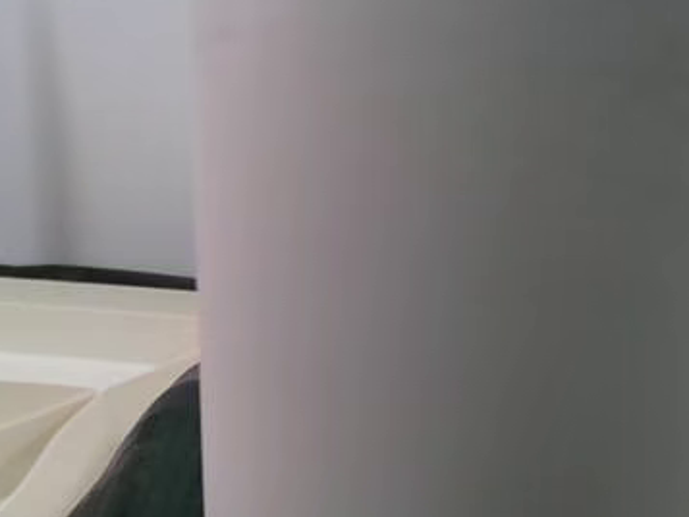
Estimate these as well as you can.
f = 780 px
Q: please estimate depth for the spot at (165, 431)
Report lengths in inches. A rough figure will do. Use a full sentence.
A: The distance between the lens and the spot at (165, 431) is 3 inches.
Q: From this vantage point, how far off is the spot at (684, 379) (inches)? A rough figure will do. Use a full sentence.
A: The spot at (684, 379) appears at a camera distance of 2 inches.
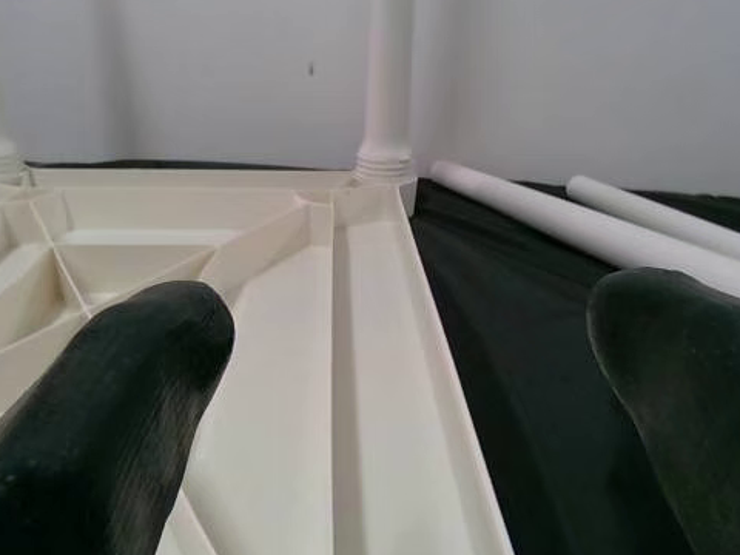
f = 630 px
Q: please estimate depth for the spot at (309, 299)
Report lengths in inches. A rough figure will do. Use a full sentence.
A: The distance between the lens and the spot at (309, 299) is 14 inches.
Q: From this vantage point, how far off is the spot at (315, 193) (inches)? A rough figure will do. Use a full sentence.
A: The spot at (315, 193) appears at a camera distance of 19 inches.
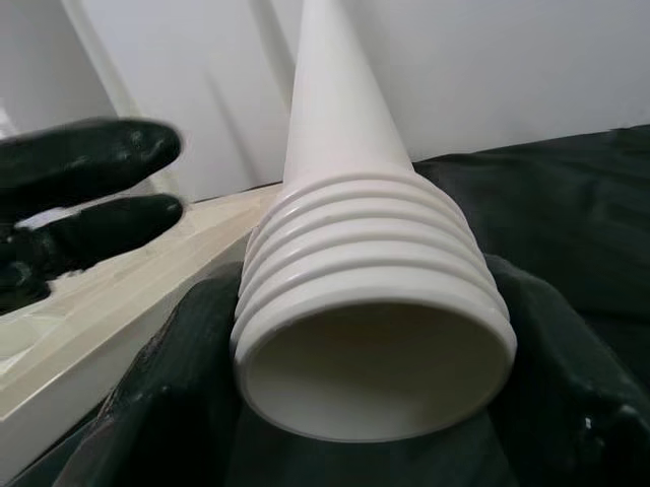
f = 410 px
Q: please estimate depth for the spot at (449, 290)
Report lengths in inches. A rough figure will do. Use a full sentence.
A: The distance between the lens and the spot at (449, 290) is 2 inches.
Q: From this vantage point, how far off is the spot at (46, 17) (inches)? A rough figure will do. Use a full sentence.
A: The spot at (46, 17) appears at a camera distance of 31 inches.
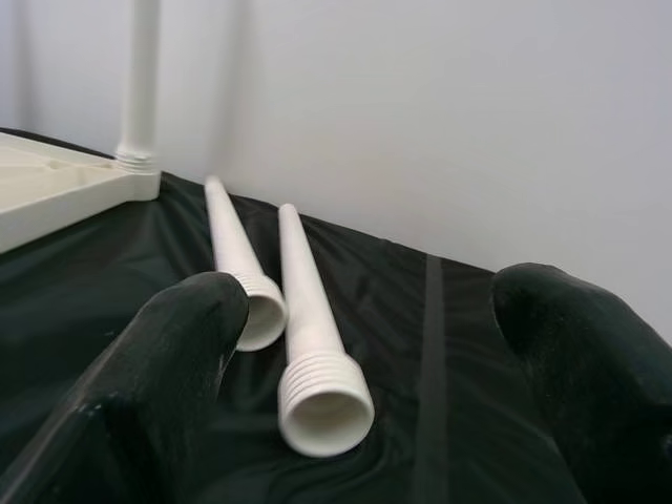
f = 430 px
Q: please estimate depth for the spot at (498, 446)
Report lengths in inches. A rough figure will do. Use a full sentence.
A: The distance between the lens and the spot at (498, 446) is 9 inches.
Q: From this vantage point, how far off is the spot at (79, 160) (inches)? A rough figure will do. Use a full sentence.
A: The spot at (79, 160) appears at a camera distance of 20 inches.
